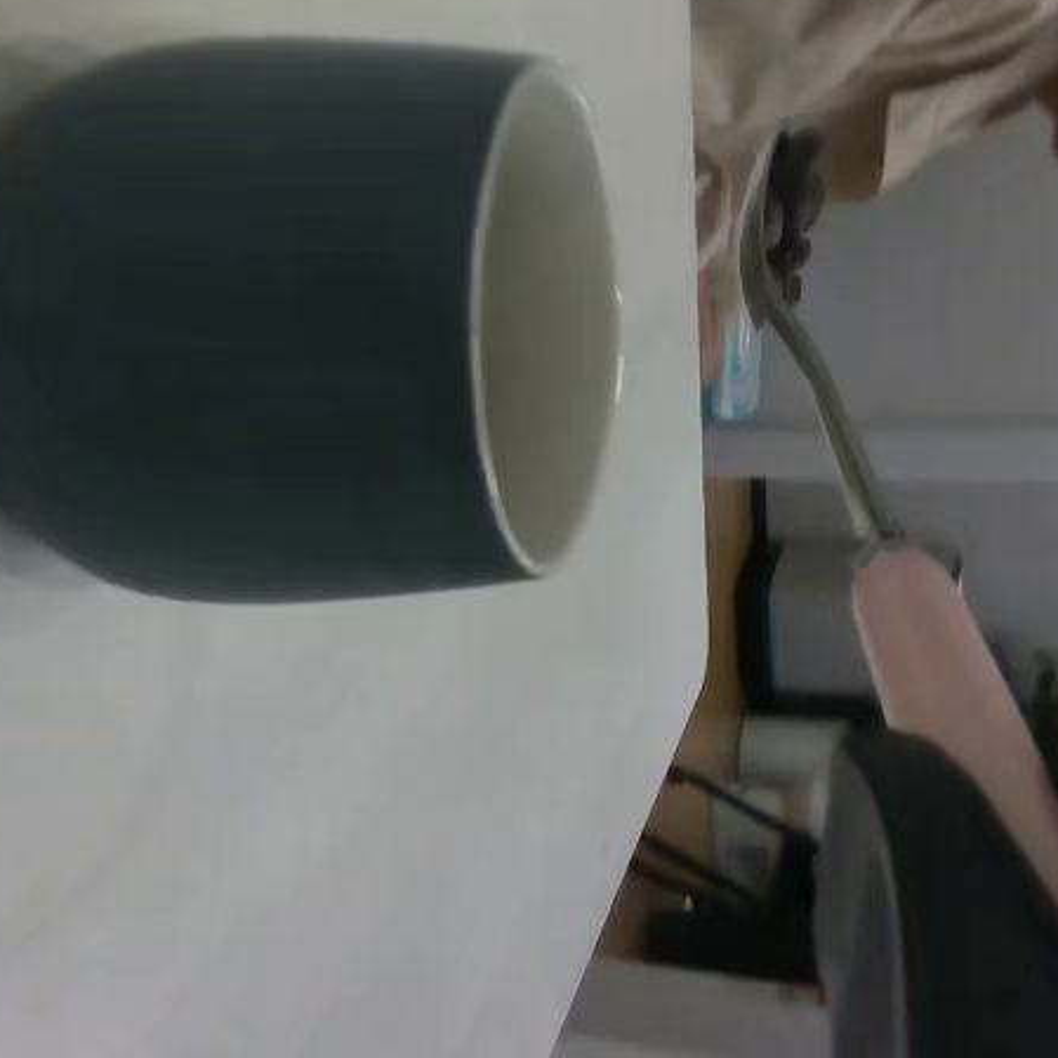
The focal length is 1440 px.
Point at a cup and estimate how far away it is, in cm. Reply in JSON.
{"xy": [253, 316], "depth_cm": 19.4}
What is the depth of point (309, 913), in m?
0.364
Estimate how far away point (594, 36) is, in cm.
57.2
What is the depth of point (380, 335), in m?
0.188
